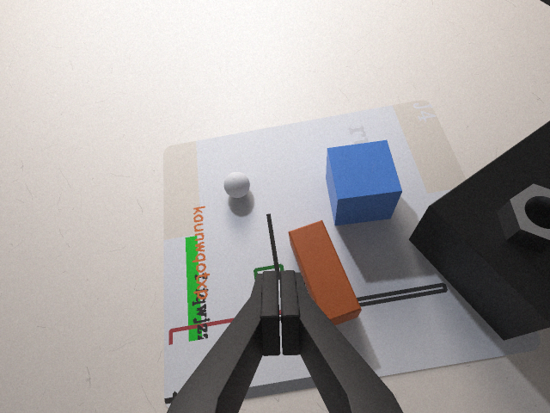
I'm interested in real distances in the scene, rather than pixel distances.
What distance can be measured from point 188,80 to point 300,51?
0.148m

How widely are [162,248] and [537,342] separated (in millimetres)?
334

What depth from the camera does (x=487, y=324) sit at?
0.978 feet

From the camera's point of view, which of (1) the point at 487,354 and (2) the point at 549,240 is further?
(1) the point at 487,354

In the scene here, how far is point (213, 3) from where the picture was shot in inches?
20.93

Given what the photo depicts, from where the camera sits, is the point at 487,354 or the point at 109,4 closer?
the point at 487,354

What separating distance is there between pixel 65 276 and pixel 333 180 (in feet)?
0.900

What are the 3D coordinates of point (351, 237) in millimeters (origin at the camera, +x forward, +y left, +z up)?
(345, -73, -29)

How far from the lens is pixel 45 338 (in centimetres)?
33.0

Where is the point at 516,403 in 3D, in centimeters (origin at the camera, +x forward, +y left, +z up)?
(27.2, -18.1, -14.7)

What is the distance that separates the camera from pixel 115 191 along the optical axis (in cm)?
39.6

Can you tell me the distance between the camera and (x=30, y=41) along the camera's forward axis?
0.533 m

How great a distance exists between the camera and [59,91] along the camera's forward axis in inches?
18.82

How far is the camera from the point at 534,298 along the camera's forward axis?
23.9 cm

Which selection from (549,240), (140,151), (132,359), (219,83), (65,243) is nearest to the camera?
(549,240)

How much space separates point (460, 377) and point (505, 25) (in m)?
0.422

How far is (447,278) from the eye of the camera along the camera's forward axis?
0.314 metres
